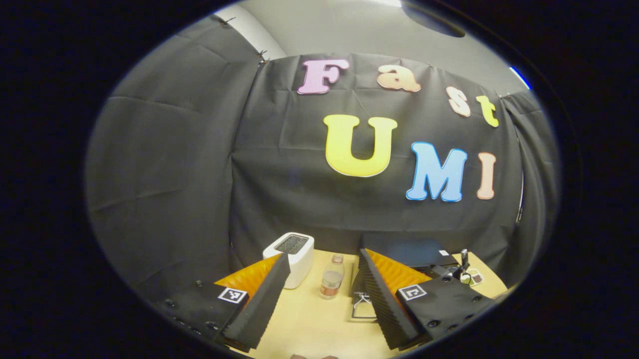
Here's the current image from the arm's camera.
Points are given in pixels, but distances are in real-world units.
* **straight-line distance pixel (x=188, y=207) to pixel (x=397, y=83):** 126 cm
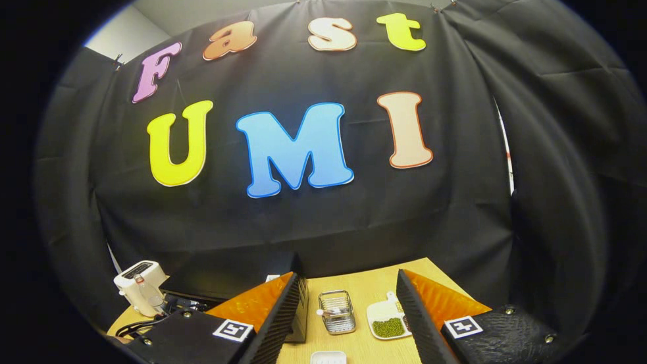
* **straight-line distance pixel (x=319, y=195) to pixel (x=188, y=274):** 47 cm
